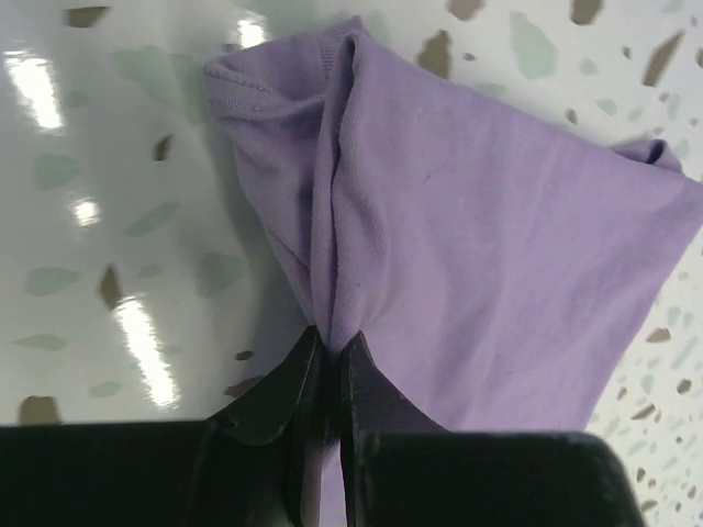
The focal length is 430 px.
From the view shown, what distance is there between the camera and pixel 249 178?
0.488 ft

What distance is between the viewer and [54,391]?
6.41 inches

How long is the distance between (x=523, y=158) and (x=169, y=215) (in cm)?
15.0

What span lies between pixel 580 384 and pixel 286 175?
0.231 m

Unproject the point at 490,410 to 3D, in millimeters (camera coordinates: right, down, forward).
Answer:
(73, 80, 237)

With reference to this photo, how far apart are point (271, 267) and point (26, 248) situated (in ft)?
0.277

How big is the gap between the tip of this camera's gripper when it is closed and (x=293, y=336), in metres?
0.051

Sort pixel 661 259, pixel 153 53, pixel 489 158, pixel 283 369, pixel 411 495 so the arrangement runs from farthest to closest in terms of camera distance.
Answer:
pixel 661 259 > pixel 489 158 > pixel 153 53 > pixel 283 369 > pixel 411 495

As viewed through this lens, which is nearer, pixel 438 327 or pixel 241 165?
pixel 241 165

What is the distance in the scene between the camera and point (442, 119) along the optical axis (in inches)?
6.50

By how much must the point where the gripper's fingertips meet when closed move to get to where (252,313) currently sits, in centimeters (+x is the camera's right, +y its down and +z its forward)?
(-3.7, -0.5, 3.4)

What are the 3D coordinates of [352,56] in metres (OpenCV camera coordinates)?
(-0.002, -0.070, 0.142)

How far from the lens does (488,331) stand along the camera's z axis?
211 mm

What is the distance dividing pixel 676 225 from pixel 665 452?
0.246 m

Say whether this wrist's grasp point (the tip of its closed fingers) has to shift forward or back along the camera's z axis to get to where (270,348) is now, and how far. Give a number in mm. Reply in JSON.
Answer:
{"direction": "forward", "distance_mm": 44}

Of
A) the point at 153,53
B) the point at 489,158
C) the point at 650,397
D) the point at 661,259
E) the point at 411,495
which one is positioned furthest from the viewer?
the point at 650,397

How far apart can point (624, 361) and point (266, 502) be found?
326 millimetres

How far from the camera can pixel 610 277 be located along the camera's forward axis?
244 mm

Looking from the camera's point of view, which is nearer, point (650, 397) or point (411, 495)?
point (411, 495)

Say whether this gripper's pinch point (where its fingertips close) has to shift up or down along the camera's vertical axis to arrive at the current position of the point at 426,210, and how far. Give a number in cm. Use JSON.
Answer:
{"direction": "up", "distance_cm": 4.7}

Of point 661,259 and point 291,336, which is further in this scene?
point 661,259

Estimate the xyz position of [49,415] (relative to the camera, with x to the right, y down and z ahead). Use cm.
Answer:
(-12.0, 5.8, 16.5)

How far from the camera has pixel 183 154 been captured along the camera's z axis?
15.2 centimetres

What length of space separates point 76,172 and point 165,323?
0.063 m

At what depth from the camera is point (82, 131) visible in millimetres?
138

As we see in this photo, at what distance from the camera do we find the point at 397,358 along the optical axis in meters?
0.185

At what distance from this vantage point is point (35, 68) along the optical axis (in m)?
0.129
